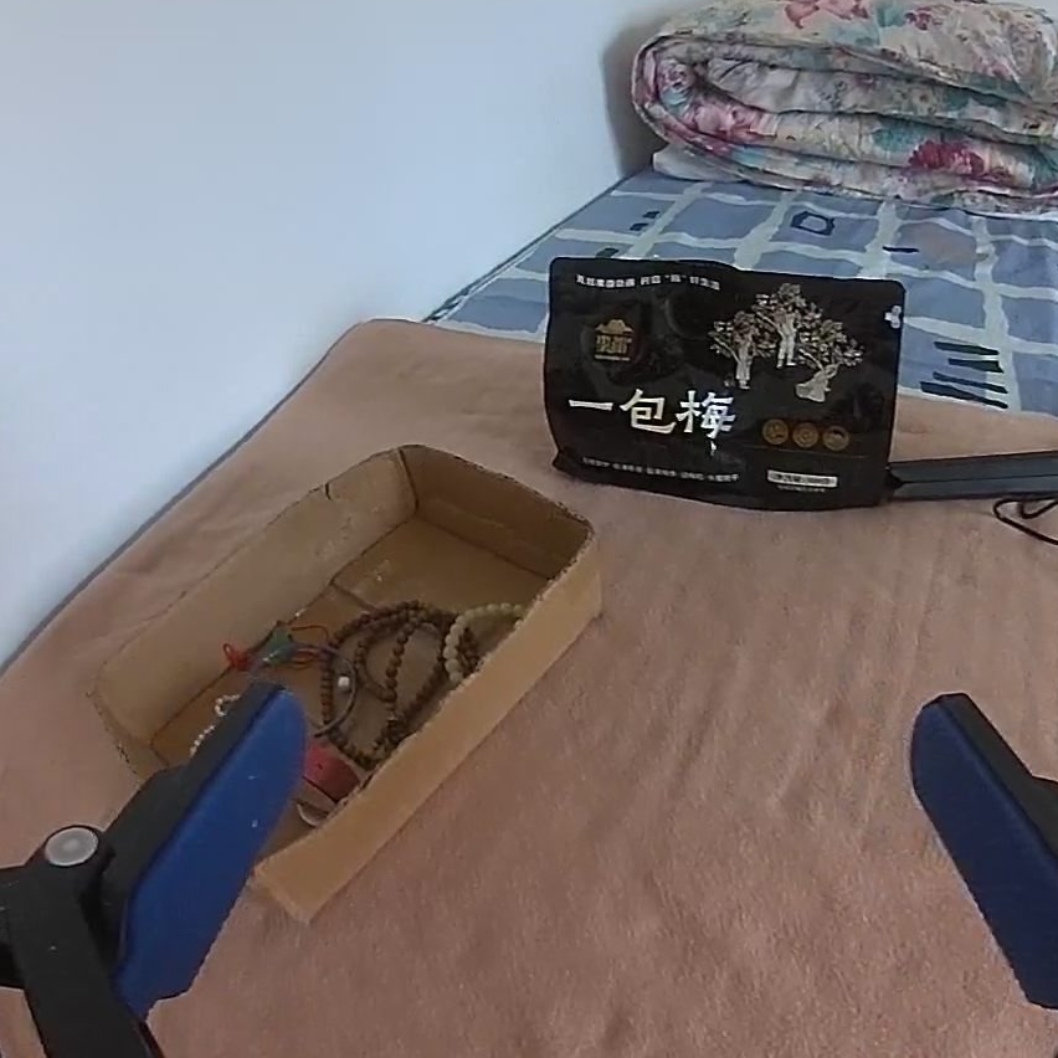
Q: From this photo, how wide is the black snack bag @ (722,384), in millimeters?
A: About 158 mm
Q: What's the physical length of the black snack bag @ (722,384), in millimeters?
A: About 234 mm
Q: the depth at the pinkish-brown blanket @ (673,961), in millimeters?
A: About 275 mm
